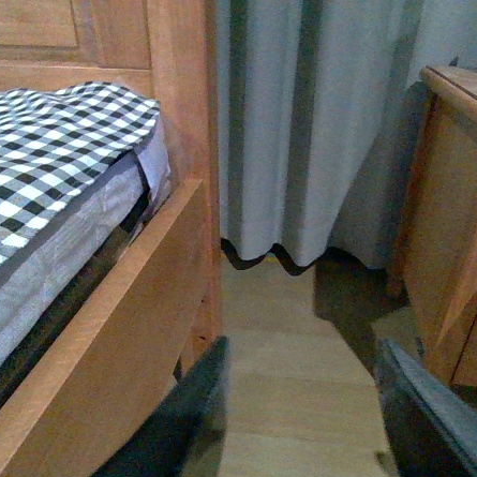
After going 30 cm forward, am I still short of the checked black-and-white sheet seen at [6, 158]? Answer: no
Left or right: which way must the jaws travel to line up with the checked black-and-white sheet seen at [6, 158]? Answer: left
